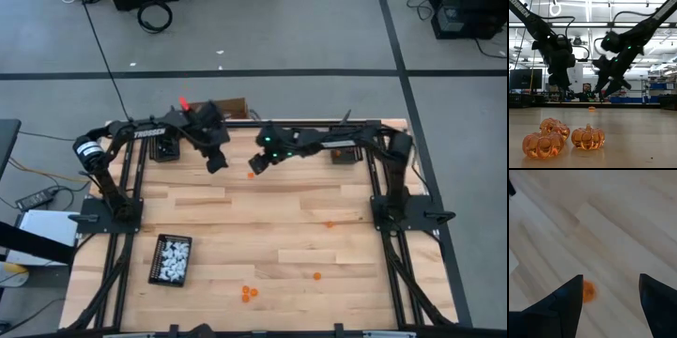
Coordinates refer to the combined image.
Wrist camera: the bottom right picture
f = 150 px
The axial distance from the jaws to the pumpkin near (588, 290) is 5.1 centimetres.
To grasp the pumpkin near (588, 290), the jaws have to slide left.
